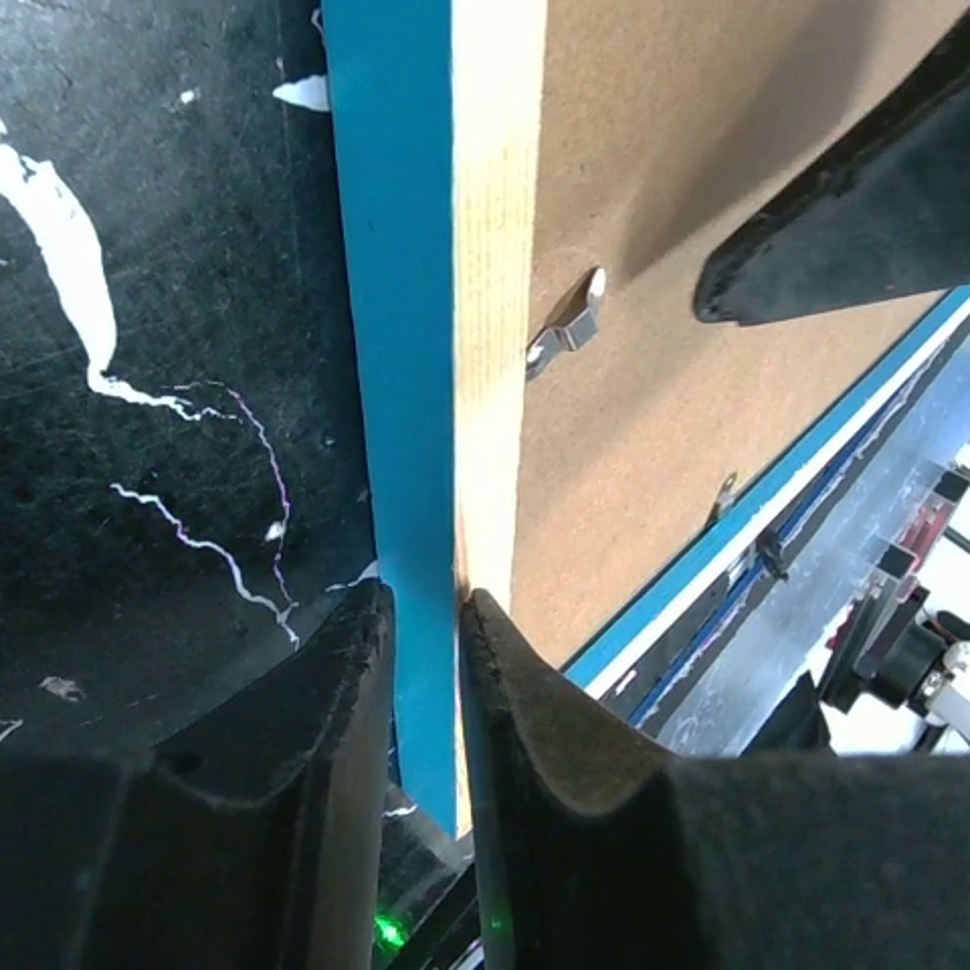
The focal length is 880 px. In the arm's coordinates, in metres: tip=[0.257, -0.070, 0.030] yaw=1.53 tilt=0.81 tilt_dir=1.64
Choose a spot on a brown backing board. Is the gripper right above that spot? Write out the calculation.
Brown backing board: at (706, 91)
Going straight down, the gripper lands at: (416, 592)
Offset right in the picture: about 0.071 m
Offset up in the picture: about 0.064 m
Picture right, in the arm's axes = (cos(yaw), sin(yaw)) = (cos(1.53), sin(1.53)) = (0.041, 0.999)
Picture up, in the arm's axes = (-sin(yaw), cos(yaw)) = (-0.999, 0.041)
Move = offset right * picture right + offset up * picture up = 0.071 * (0.041, 0.999) + 0.064 * (-0.999, 0.041) = (-0.061, 0.074) m
Target = tip + move = (0.257, -0.070) + (-0.061, 0.074) = (0.196, 0.004) m
Distance to move = sqrt((-0.061)^2 + 0.074^2) = 0.096 m
Lined up (within 0.02 m)? 0.096 >= 0.02, so no
